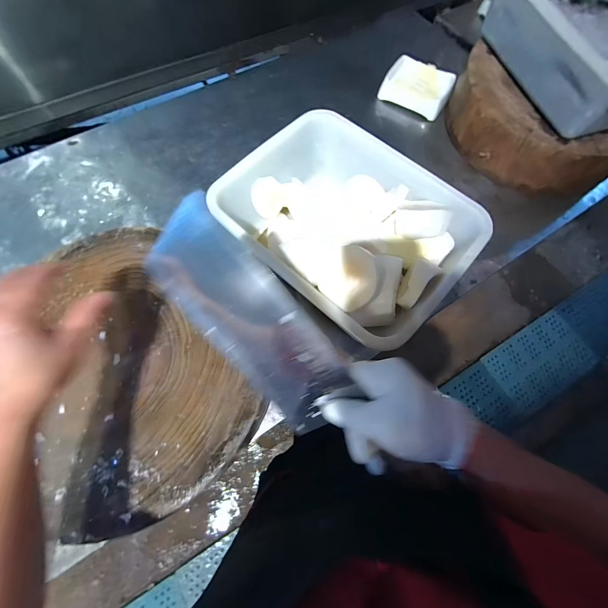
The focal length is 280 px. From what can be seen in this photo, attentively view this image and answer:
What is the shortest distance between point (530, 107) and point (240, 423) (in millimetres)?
757

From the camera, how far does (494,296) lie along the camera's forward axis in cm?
127.2

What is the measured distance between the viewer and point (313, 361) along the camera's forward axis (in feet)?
0.845

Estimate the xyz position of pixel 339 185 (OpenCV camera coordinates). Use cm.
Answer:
(7.0, -23.3, 55.0)

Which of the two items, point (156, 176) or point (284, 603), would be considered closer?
point (284, 603)

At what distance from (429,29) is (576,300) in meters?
1.230

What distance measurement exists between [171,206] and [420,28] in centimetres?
85.1

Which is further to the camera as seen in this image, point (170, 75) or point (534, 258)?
point (534, 258)

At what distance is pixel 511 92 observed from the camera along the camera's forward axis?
0.552m

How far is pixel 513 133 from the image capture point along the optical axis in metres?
0.526

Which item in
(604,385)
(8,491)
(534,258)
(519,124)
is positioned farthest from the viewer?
(534,258)

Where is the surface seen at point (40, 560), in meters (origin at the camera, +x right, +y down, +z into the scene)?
(-0.223, 0.217, 0.237)

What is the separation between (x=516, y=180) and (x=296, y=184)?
18.28 inches

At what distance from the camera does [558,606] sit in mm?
148

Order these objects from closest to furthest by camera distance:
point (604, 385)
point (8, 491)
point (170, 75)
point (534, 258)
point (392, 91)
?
point (8, 491)
point (392, 91)
point (604, 385)
point (170, 75)
point (534, 258)

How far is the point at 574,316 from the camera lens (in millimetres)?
1214

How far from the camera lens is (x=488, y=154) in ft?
1.924

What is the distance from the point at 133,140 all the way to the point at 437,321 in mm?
1320

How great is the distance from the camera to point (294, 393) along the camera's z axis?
0.276 metres

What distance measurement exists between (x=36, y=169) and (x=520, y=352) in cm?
170.3

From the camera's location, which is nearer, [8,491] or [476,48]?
[8,491]

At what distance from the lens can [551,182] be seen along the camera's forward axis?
570 millimetres

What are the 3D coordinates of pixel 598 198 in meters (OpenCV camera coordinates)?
(0.642, -0.231, 0.608)
